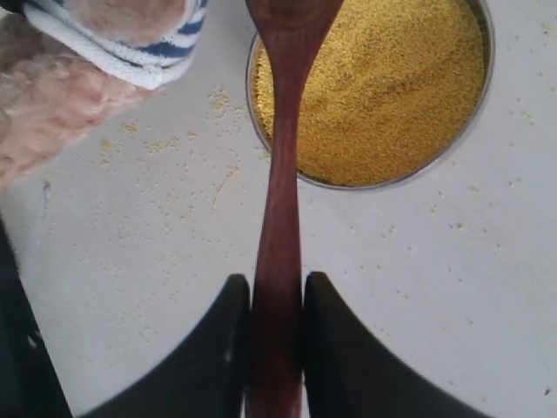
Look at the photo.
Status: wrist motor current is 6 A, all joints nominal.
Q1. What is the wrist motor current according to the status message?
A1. 6 A

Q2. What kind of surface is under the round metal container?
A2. A flat, whitish surface

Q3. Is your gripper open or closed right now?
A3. It is closed around the handle of a dark reddish-brown utensil.

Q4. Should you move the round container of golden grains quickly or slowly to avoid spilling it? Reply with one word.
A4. Slowly

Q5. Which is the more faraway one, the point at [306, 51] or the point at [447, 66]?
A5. The point at [447, 66]

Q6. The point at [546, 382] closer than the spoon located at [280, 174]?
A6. Nope

